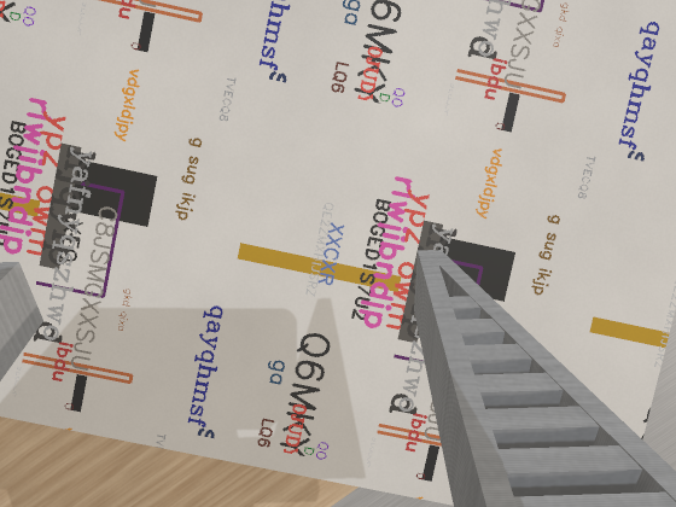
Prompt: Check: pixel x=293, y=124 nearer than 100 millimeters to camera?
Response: Nope

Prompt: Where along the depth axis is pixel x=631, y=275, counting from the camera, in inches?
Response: 6.6 inches

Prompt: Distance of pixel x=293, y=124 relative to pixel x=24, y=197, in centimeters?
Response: 8.9 centimeters

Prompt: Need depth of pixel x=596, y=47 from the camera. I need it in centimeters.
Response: 16.2 centimeters

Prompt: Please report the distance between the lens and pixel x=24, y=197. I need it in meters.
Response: 0.166 meters

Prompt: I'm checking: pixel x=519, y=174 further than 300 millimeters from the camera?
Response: Nope

